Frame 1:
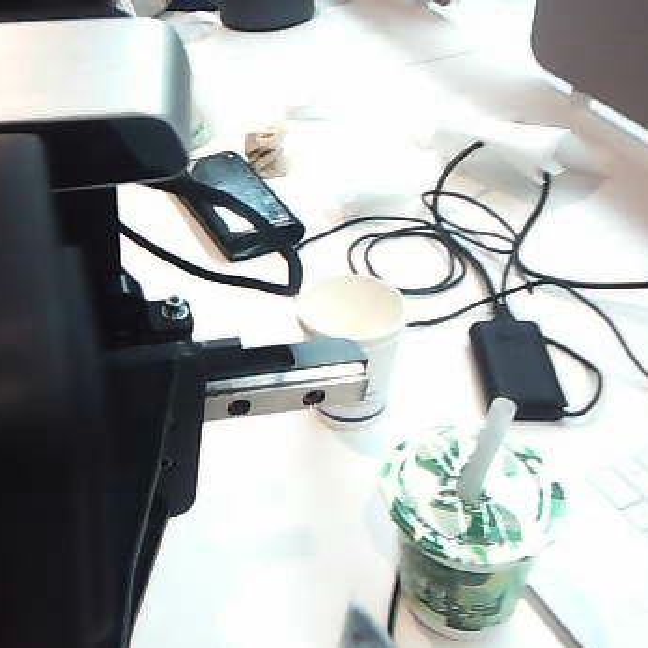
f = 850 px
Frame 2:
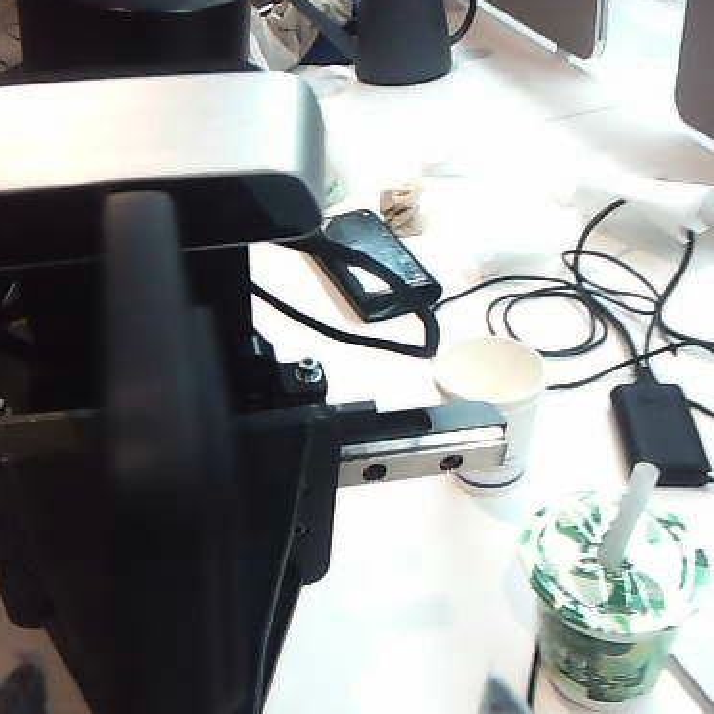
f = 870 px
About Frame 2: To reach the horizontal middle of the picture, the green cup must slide left.
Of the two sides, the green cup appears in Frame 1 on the right.
